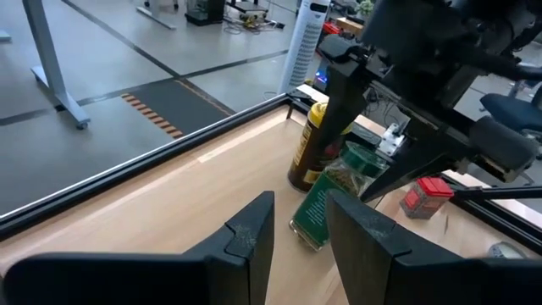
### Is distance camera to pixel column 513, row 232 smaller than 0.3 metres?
nope

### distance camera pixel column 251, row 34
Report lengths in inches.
144.7 inches

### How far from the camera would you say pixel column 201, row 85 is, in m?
2.323 metres

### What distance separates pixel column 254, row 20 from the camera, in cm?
392.8 centimetres

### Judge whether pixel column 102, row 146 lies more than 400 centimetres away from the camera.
nope

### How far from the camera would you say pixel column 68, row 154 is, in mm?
1458 millimetres

